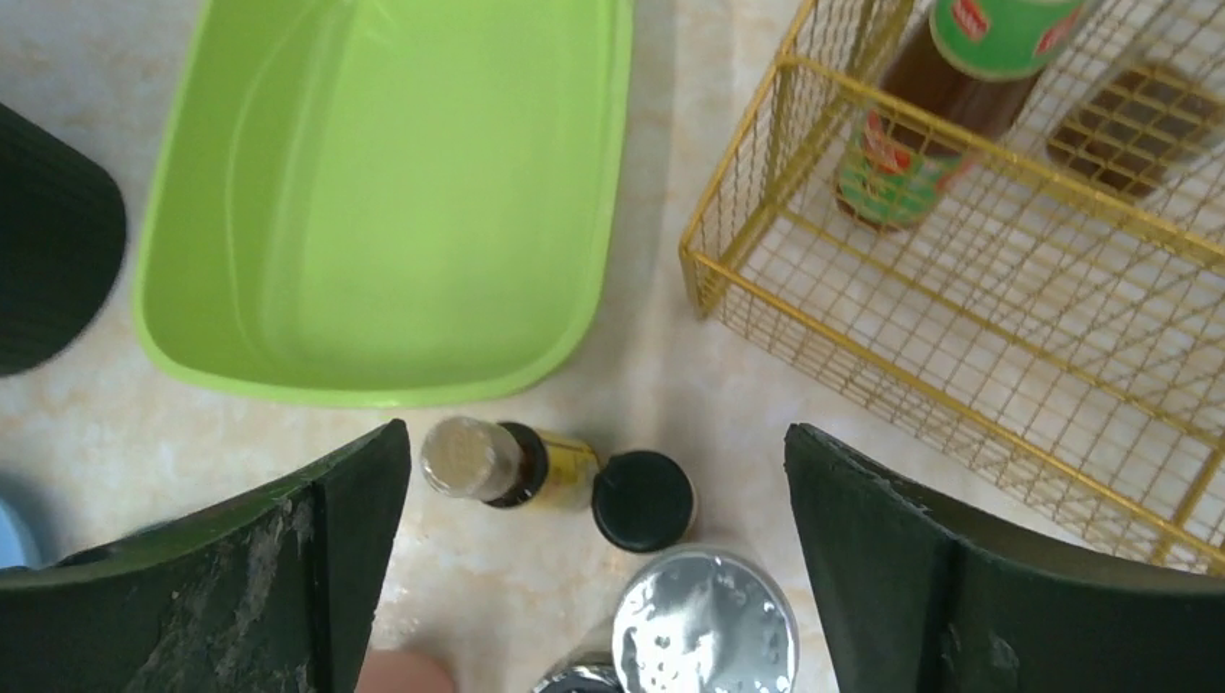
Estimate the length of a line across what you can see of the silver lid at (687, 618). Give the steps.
Actual size ≈ 5.5 cm
Edge pixels: (614, 618), (793, 618)
Apparent size = 793 - 614 = 179 px
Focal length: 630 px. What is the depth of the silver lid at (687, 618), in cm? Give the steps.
Depth = focal length × actual size / apparent size = 630 × 5.5 / 179 = 19.4 cm
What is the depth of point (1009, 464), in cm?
32.3
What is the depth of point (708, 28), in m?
0.418
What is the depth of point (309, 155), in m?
0.445
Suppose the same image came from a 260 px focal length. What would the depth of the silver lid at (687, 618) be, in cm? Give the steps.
Depth = focal length × actual size / apparent size = 260 × 5.5 / 179 = 8.0 cm
